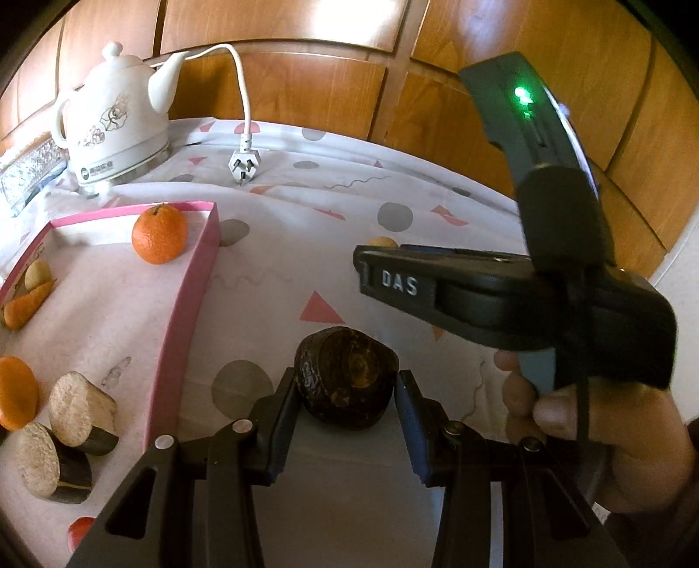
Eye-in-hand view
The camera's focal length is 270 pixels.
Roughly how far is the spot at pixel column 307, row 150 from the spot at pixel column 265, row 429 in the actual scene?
33.1 centimetres
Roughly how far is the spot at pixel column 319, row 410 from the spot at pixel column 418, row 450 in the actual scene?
4.3 centimetres
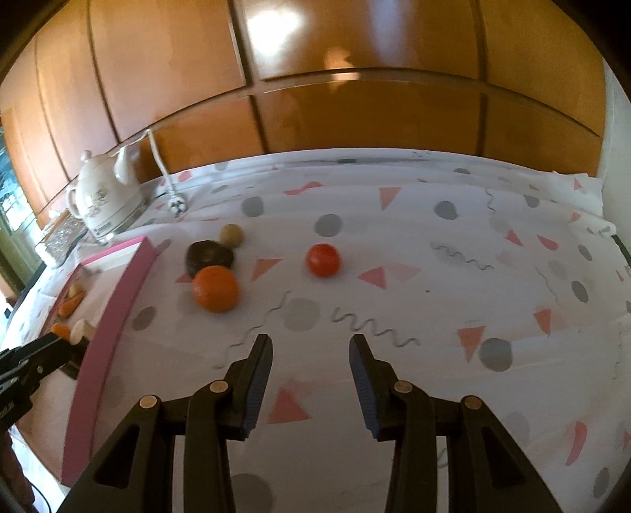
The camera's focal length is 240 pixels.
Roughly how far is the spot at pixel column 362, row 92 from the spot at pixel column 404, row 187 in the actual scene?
19.5 centimetres
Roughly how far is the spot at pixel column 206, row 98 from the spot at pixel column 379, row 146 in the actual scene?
32.4 centimetres
